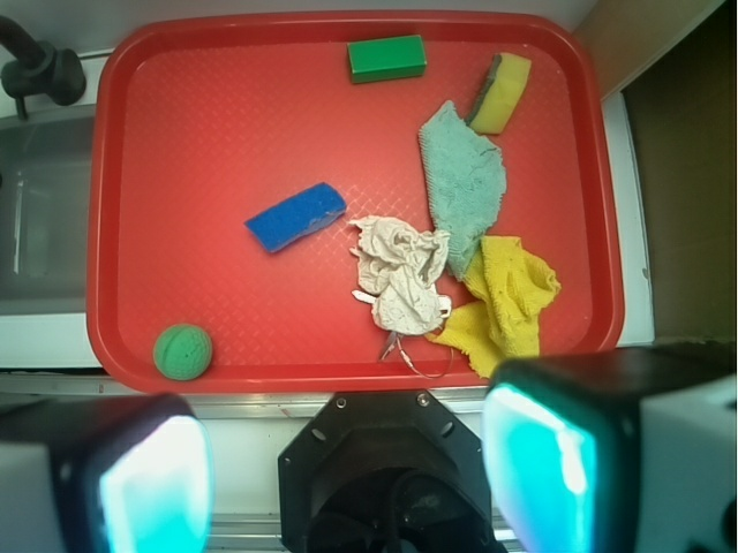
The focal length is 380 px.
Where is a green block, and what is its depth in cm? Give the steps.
Location: (386, 57)
Edges: (350, 63), (425, 54)
Size in the image = sqrt((425 - 350)**2 + (63 - 54)**2) = 76 px
Actual size ~ 6.1 cm
Depth = focal length * actual size / size in the image = 380 * 6.1 / 76 = 30.5 cm
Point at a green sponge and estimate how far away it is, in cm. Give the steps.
Location: (503, 93)
Edges: (485, 133), (517, 55)
Size in the image = sqrt((517 - 485)**2 + (133 - 55)**2) = 84 px
Actual size ~ 6.2 cm
Depth = focal length * actual size / size in the image = 380 * 6.2 / 84 = 28.0 cm
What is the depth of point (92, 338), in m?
0.270
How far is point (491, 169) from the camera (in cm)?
29.1
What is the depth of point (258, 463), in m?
0.281
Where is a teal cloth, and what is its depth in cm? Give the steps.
Location: (462, 186)
Edges: (428, 195), (506, 183)
Size in the image = sqrt((506 - 428)**2 + (195 - 183)**2) = 79 px
Actual size ~ 6.1 cm
Depth = focal length * actual size / size in the image = 380 * 6.1 / 79 = 29.3 cm
